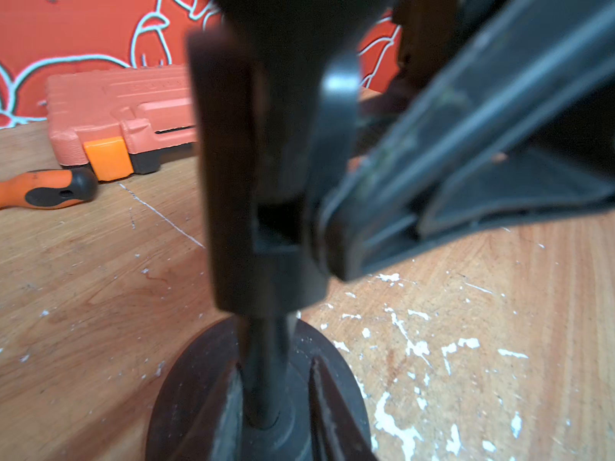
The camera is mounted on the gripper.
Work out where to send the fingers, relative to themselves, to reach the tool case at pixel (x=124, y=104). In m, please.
left by 0.170; up by 0.068; forward by 0.256
